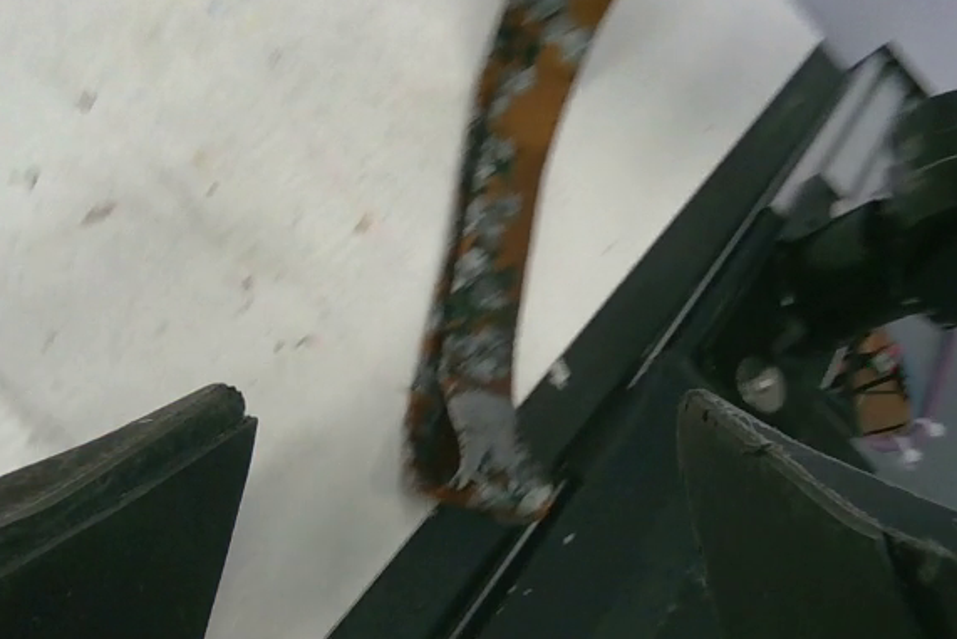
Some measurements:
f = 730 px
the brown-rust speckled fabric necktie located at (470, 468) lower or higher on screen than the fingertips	lower
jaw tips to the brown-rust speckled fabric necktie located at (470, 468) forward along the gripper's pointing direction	1.7 in
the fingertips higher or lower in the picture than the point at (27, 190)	lower
